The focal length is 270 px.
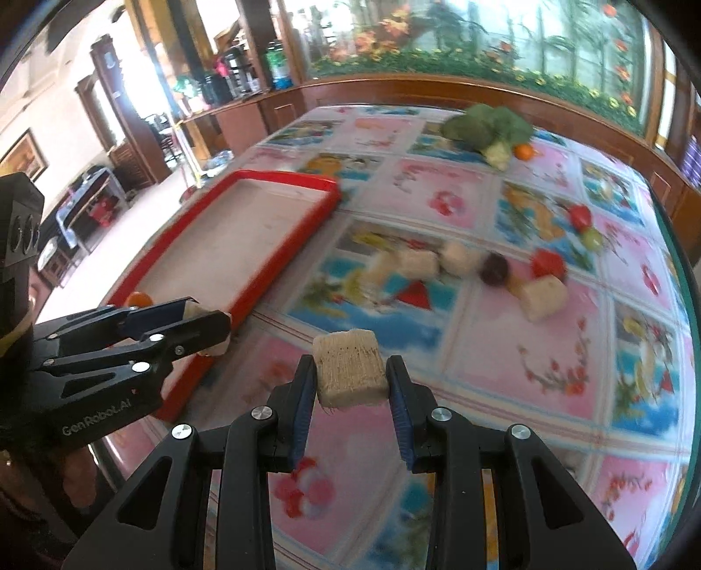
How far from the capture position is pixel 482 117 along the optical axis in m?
0.287

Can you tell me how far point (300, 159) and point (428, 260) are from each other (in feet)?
1.010

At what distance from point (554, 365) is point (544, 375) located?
0.013m

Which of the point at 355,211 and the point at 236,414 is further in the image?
the point at 355,211

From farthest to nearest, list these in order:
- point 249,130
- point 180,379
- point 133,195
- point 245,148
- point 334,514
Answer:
point 133,195
point 245,148
point 249,130
point 180,379
point 334,514

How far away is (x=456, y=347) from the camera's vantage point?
18.0 cm

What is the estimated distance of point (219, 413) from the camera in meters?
0.177

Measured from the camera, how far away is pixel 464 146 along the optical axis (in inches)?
13.84

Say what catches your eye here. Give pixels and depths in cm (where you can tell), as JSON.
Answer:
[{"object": "dark plum", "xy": [493, 268], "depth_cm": 19.0}, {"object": "small orange", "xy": [523, 151], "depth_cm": 29.7}, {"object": "tray", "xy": [280, 259], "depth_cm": 23.2}, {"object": "leafy green vegetable", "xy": [486, 125], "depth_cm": 27.9}, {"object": "green fruit", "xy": [592, 240]}]

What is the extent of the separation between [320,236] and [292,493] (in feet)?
0.758

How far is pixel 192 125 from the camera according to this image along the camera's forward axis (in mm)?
1507

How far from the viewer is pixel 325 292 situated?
0.752 feet

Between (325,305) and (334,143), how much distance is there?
33.3 cm

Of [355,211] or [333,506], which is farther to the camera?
[355,211]

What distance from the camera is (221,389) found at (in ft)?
0.622

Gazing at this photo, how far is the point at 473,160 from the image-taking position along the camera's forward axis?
1.064 ft

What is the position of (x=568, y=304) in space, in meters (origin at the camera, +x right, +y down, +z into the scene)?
(0.192, 0.010, 0.177)

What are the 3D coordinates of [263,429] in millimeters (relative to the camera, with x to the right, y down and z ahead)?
(-24, 40, 68)
